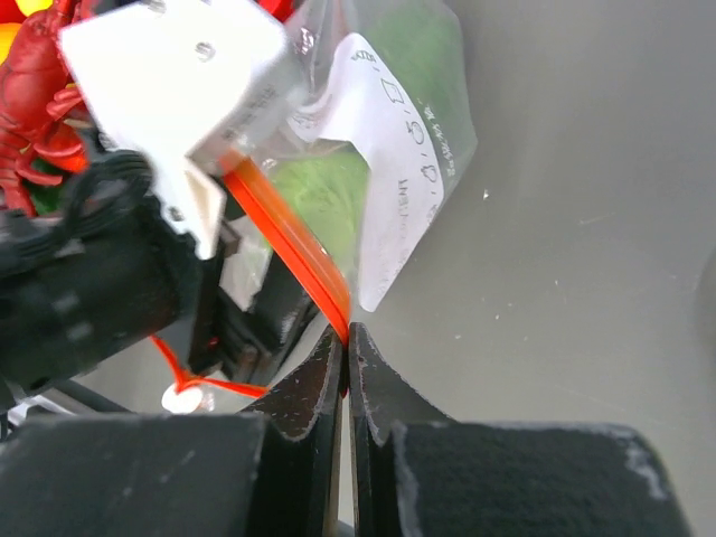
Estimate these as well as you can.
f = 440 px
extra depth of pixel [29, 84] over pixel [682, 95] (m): 0.06
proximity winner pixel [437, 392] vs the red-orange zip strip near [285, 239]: red-orange zip strip near [285, 239]
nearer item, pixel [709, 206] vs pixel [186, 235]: pixel [186, 235]
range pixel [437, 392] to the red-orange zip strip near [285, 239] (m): 0.25
